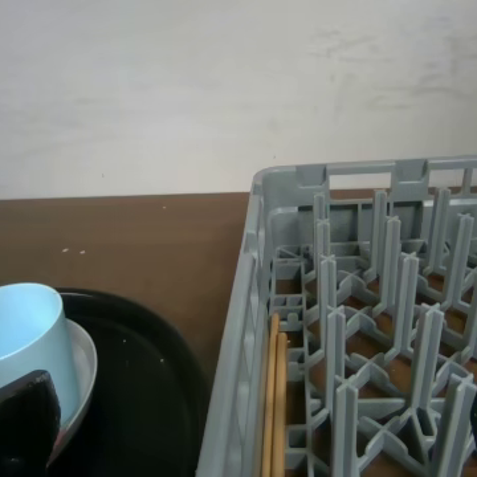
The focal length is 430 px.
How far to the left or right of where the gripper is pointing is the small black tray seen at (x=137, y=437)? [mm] left 81 mm
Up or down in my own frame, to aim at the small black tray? down
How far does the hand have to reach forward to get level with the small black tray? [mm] 130 mm
